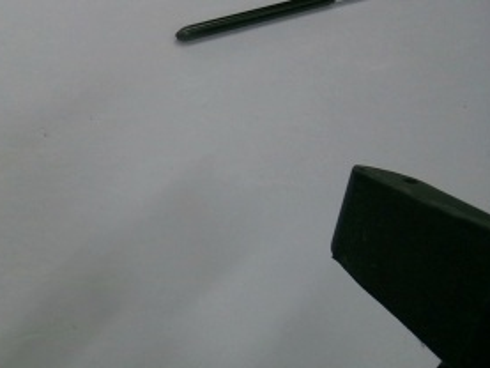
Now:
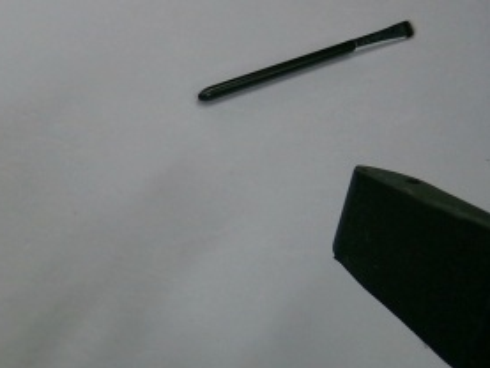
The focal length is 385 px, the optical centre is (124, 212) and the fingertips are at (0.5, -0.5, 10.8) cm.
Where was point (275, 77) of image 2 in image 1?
[256, 22]
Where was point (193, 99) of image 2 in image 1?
[171, 38]
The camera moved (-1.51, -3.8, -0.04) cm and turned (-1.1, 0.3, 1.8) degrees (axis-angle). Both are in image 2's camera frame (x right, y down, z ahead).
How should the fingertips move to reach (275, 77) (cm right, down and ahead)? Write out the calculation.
In image 1: (256, 22)
Lens distortion: small
Without the rotation = (256, 22) rotated by (1.1, -0.3, -1.8) degrees = (249, 9)
Shift in y = 9 - 77 = -68 px
Pixels from centre = 9 - 212 = -203 px
Depth = (focal length · move down - pixels from centre · move ahead) / shift = (385 · (-3.8) - (-203) · (-0.04)) / (-68) = (-1463 - 8.12) / (-68) = -1471.12 / (-68) = 21.6 cm
Right of the camera = (x - centre x) · depth / focal length = (275 - 124) · 21.6 / 385 = 8.5 cm
Down from the camera = (y - centre y) · depth / focal length = (77 - 212) · 21.6 / 385 = -7.6 cm
From the fingertips = (right, down, depth) - fingertips = (8.5, -7.6, 21.6) - (0.5, -0.5, 10.8) = (8.0, -7.1, 10.8) cm
Would the fingertips close on that exact spot? no
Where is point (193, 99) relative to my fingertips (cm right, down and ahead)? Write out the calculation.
In image 1: (171, 38)
Lens distortion: small
Without the rotation = (171, 38) rotated by (1.1, -0.3, -1.8) degrees = (164, 28)
Shift in y = 28 - 99 = -71 px
Pixels from centre = 28 - 212 = -184 px
Depth = (focal length · move down - pixels from centre · move ahead) / shift = (385 · (-3.8) - (-184) · (-0.04)) / (-71) = (-1463 - 7.36) / (-71) = -1470.36 / (-71) = 20.7 cm
Right of the camera = (x - centre x) · depth / focal length = (193 - 124) · 20.7 / 385 = 3.7 cm
Down from the camera = (y - centre y) · depth / focal length = (99 - 212) · 20.7 / 385 = -6.1 cm
From the fingertips = (right, down, depth) - fingertips = (3.7, -6.1, 20.7) - (0.5, -0.5, 10.8) = (3.2, -5.6, 9.9) cm
Would the fingertips close on that exact spot? no
